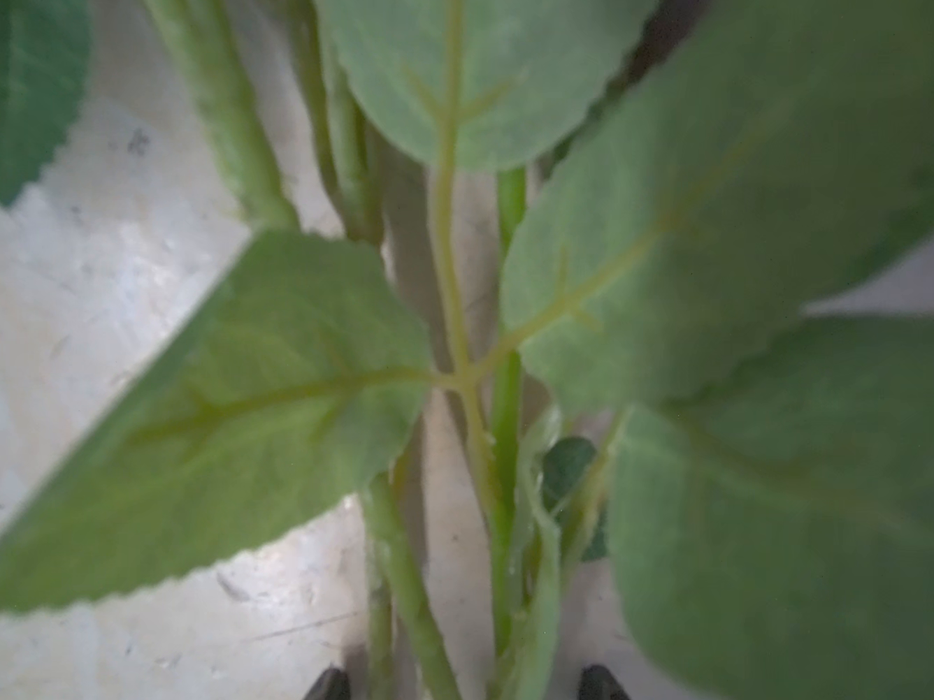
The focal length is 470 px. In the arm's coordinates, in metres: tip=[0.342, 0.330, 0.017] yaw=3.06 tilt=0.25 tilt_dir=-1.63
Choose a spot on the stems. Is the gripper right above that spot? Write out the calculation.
Stems: at (422, 638)
Spot straight below the gripper: (472, 664)
Gap right in the picture ~ -0.009 m
Gap up in the picture ~ 0.014 m
Picture right, in the arm's axes = (cos(yaw), sin(yaw)) = (cos(3.06), sin(3.06)) = (-0.997, 0.082)
Picture up, in the arm's axes = (-sin(yaw), cos(yaw)) = (-0.082, -0.997)
Move = gap right * picture right + gap up * picture up = -0.009 * (-0.997, 0.082) + 0.014 * (-0.082, -0.997) = (0.008, -0.015) m
New position = tip + move = (0.342, 0.330) + (0.008, -0.015) = (0.350, 0.315) m
Length of the move = sqrt(0.008**2 + (-0.015)**2) = 0.017 m
Lined up (within 0.02 m)? 0.017 < 0.02, so yes
